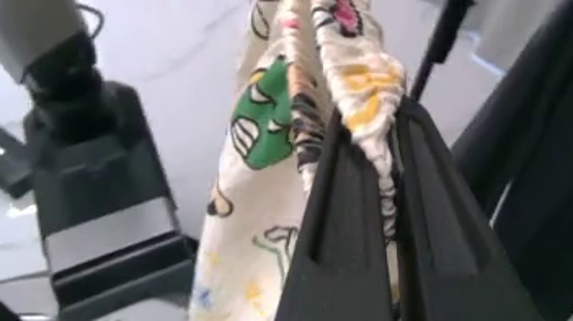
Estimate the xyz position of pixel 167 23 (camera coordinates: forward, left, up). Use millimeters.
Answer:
(1634, 365, 425)

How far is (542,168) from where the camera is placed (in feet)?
2.154

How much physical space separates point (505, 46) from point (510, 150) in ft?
3.575

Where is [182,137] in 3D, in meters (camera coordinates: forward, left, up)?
(1.369, 0.263, 0.061)

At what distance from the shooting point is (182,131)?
1381mm

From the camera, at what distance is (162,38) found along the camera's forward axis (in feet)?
5.232

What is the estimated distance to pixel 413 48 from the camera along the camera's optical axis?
1714 mm

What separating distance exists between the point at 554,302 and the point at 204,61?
1.130 metres

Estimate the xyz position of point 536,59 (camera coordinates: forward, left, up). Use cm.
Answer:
(56.4, -28.1, 11.4)

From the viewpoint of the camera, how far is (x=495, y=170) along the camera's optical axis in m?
0.687

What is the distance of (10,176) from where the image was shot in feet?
3.948

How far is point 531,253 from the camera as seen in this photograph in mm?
743

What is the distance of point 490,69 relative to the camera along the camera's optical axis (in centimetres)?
167.6

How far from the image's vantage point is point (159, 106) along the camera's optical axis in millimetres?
1425
